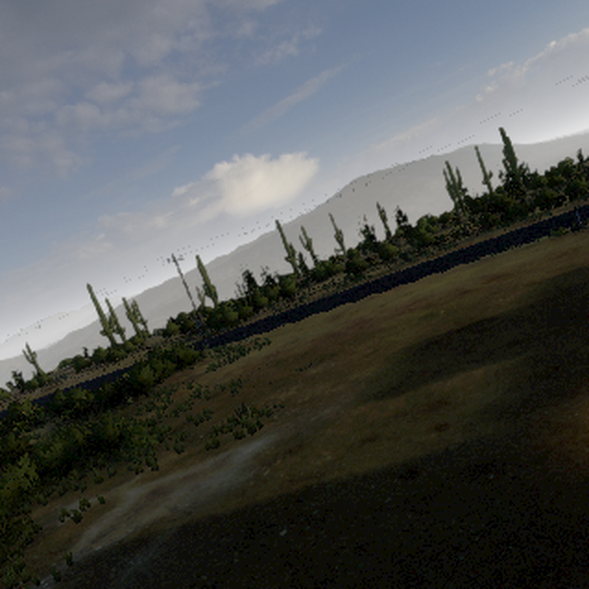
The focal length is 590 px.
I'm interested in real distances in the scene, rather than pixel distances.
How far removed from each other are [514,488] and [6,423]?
4314cm

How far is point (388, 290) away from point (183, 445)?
754 inches

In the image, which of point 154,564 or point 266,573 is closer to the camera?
point 266,573

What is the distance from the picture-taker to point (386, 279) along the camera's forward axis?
42058 millimetres

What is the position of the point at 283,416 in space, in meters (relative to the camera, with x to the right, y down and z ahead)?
(-0.30, 4.01, 19.17)

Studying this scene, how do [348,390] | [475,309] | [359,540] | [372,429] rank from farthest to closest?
[475,309], [348,390], [372,429], [359,540]

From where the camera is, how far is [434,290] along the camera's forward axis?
29.7 m

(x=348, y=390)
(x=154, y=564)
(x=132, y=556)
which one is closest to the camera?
(x=154, y=564)

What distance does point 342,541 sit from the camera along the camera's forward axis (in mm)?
9553

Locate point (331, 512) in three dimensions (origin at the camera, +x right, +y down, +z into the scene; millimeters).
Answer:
(718, 4076, 10839)

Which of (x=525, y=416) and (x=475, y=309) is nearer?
(x=525, y=416)

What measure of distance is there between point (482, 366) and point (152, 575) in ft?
30.3

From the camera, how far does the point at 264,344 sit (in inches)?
1378

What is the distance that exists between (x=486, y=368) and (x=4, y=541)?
14543 mm

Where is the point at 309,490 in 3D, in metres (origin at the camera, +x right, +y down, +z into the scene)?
(0.35, 4.17, 12.38)

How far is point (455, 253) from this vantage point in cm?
4063

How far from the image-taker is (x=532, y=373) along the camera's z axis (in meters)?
13.2

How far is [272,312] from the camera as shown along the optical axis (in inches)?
2122

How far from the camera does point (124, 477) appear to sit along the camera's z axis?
2032cm

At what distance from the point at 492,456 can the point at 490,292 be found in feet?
49.3

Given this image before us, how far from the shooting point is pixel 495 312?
20420 mm

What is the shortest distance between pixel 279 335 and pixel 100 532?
21.8 meters

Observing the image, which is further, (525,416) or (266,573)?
(525,416)
